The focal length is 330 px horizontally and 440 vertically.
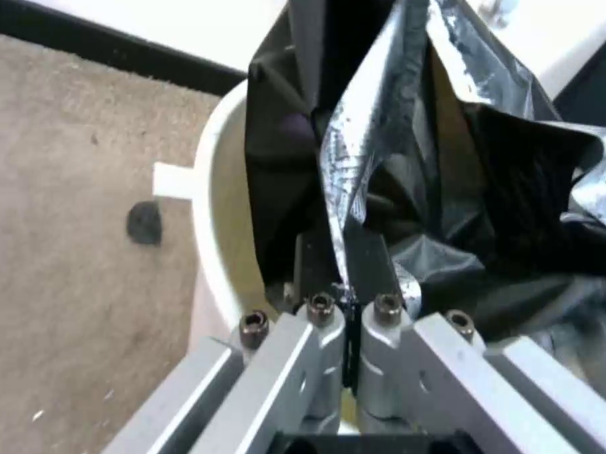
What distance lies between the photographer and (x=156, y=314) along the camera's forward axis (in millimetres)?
416

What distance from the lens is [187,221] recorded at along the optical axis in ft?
1.62

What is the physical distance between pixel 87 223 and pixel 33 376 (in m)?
0.15

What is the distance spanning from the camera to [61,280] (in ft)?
1.29

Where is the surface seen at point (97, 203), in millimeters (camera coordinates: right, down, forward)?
(-286, -24, 451)

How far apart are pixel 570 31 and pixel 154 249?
2.846 feet

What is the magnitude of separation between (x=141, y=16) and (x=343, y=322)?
0.59m

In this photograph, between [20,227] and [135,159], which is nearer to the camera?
[20,227]

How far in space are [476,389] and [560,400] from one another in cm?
1.8

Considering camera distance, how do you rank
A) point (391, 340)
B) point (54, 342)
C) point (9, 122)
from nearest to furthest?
point (391, 340) → point (54, 342) → point (9, 122)

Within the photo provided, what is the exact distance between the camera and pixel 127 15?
0.53 metres

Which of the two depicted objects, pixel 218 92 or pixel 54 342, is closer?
pixel 54 342

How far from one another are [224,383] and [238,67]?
608mm

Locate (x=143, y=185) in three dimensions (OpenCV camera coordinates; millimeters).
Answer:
(-240, -47, 493)

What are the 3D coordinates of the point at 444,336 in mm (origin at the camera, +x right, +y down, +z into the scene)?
(36, 21, 82)

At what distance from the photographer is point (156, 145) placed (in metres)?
0.54

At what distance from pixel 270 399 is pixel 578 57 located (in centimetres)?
96.3

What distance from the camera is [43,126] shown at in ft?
1.54

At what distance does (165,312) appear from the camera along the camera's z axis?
1.383 feet

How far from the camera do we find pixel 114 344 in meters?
0.38

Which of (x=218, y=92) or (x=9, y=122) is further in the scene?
(x=218, y=92)

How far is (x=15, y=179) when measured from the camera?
423 millimetres

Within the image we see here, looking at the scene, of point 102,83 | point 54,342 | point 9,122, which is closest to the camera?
point 54,342
